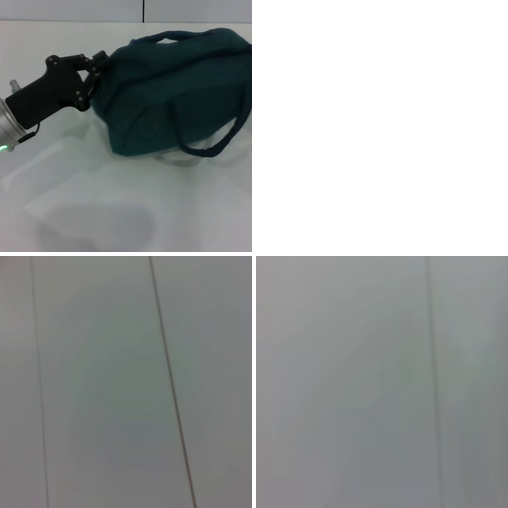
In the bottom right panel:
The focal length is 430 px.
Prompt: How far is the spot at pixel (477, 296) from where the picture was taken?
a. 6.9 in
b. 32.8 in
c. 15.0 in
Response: b

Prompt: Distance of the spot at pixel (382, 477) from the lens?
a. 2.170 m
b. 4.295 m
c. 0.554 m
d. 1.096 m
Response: c

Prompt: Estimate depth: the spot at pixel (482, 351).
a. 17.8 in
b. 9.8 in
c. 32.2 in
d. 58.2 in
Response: c

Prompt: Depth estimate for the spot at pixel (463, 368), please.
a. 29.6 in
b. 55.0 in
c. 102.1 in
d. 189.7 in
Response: a

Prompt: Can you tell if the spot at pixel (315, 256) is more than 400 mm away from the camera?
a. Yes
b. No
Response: a

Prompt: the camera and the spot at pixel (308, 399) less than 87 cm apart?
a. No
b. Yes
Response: b

